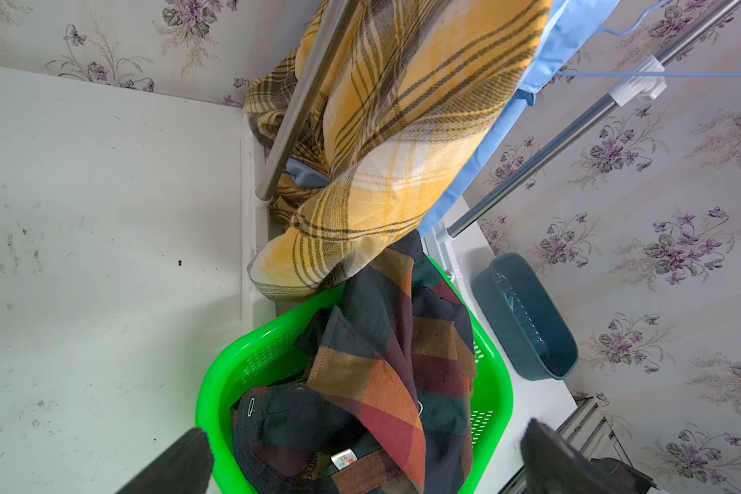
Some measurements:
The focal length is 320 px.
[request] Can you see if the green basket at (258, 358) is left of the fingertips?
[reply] yes
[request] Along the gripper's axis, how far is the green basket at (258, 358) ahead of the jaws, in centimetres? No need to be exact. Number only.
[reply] 19
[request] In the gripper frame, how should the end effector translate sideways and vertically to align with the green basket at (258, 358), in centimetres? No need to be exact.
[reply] left by 11; down by 15
